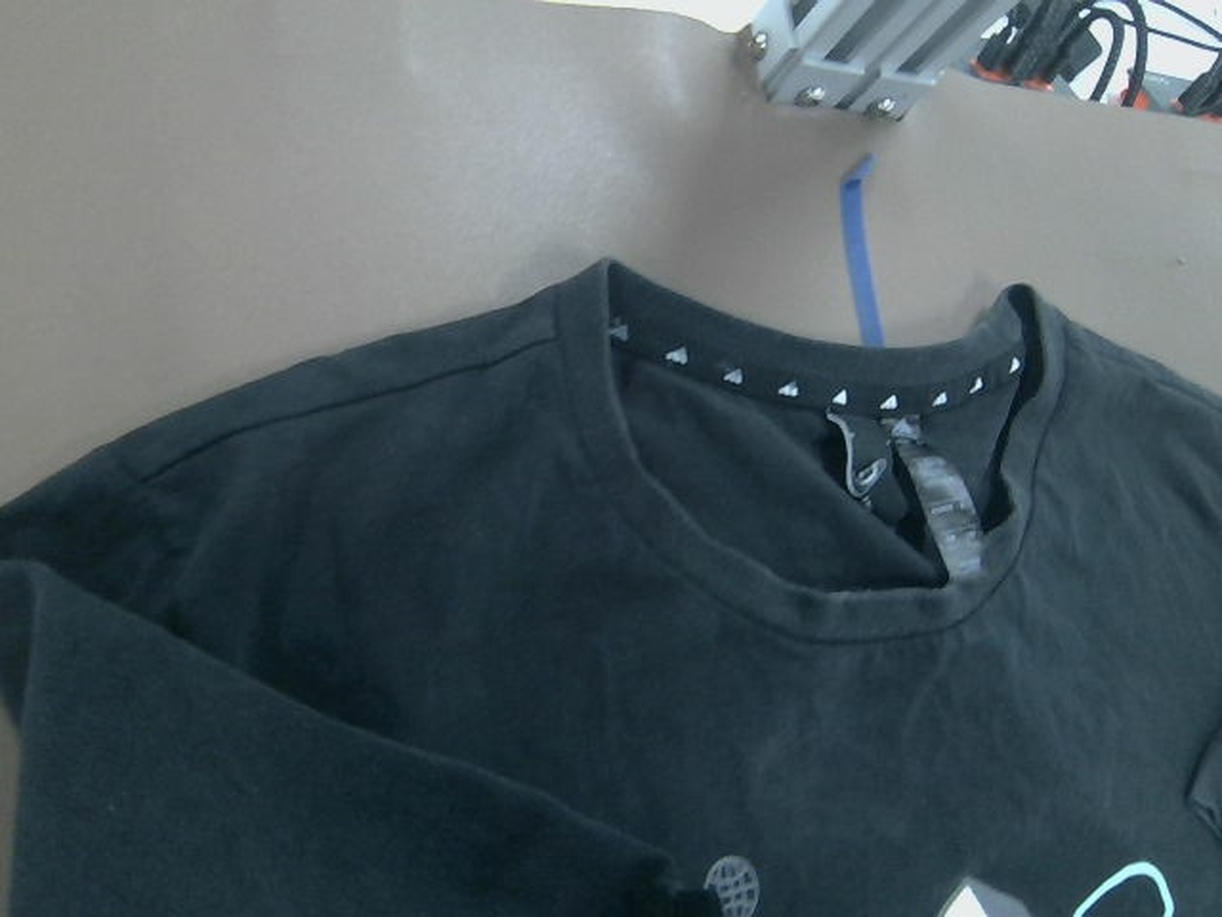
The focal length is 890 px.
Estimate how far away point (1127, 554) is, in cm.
33.6
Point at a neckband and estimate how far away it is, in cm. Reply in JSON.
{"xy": [608, 297], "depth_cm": 27.1}
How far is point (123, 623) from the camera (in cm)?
19.3
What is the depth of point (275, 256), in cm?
24.3
